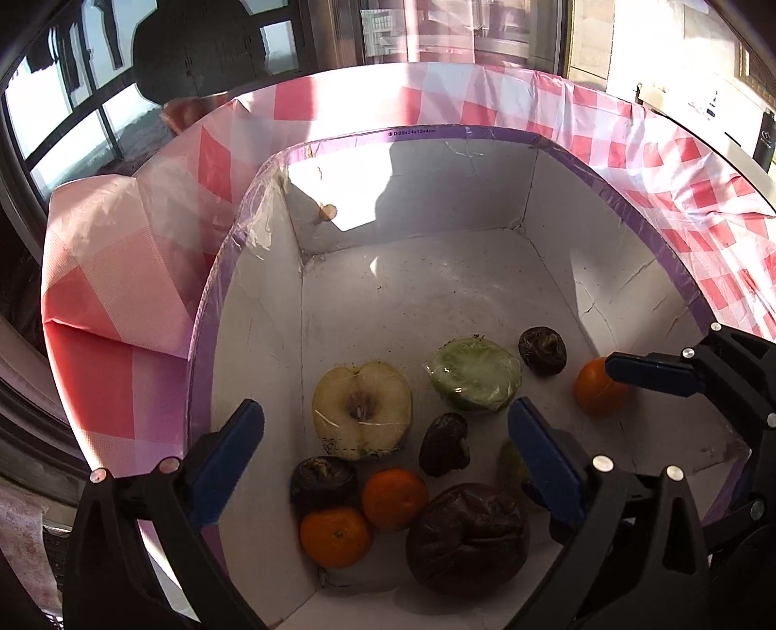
width of the halved apple located at column 362, row 407?
A. 6 centimeters
B. 12 centimeters
A

Kindly provide the distance between the halved apple located at column 362, row 407 and the large dark wrinkled fruit located at column 467, row 543.
A. 10 centimeters
B. 17 centimeters
A

